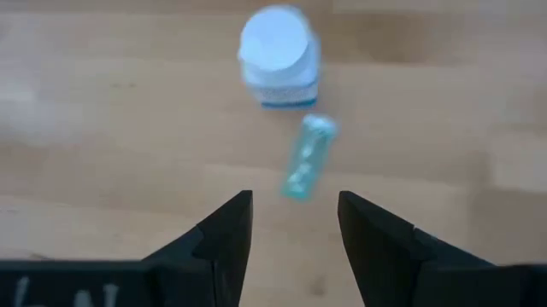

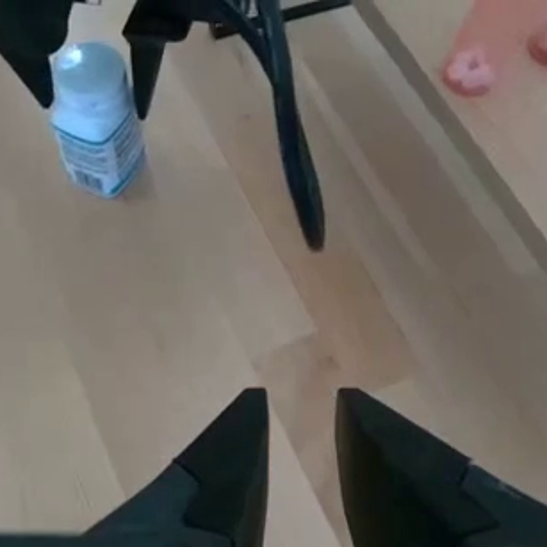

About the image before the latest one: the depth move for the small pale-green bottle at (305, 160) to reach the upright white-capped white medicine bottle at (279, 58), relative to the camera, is closer
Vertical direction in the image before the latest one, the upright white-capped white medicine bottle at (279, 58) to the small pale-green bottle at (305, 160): down.
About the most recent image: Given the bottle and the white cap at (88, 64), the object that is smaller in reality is the white cap.
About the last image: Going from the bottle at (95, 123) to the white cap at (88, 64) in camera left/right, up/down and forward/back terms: 0.00 metres left, 0.03 metres up and 0.01 metres back.
